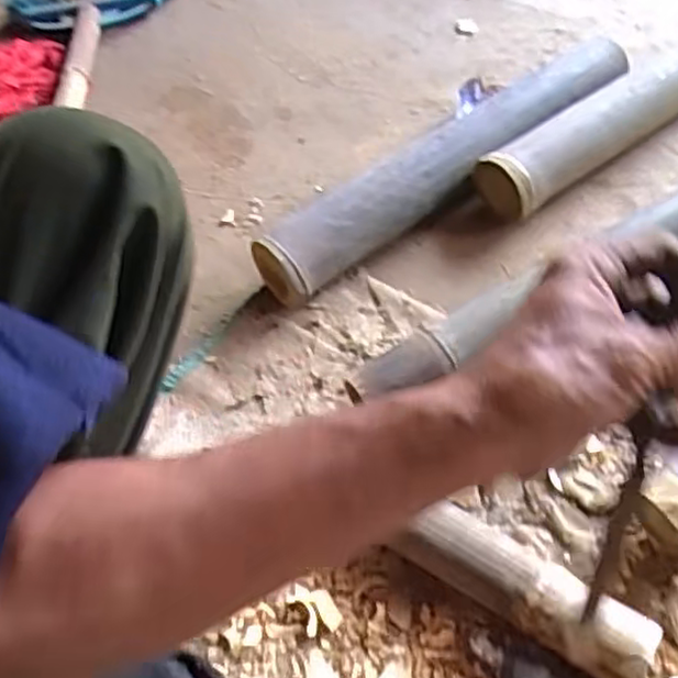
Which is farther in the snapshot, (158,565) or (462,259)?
(462,259)

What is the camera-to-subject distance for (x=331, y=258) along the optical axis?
74.2 centimetres

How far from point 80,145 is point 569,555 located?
1.472 ft

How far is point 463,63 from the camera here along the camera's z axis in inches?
39.25

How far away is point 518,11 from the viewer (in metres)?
1.075

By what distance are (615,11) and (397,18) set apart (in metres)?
0.339

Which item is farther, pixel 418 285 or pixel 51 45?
pixel 51 45

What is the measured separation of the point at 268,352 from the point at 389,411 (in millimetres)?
433

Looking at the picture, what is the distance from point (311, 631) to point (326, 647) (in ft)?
0.053

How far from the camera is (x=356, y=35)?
105.2cm

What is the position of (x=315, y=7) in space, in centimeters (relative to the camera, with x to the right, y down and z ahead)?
(-3.7, -53.1, 114.5)

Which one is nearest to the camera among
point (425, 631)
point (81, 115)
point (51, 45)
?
point (81, 115)

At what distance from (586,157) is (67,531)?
66.1 centimetres

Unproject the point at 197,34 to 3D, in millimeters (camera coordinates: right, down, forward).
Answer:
(-214, -462, 1108)

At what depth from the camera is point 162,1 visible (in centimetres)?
119.7

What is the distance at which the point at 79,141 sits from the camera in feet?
1.184

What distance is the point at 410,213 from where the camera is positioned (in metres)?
0.771

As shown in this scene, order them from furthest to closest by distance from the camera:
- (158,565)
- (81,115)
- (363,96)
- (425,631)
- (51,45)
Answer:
(51,45) → (363,96) → (425,631) → (81,115) → (158,565)

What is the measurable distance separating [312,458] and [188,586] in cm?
6.7

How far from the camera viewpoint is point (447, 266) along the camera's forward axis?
0.773 metres

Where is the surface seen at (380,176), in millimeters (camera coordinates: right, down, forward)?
(44, -172, 762)

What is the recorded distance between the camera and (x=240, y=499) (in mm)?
309

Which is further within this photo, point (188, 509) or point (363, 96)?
point (363, 96)
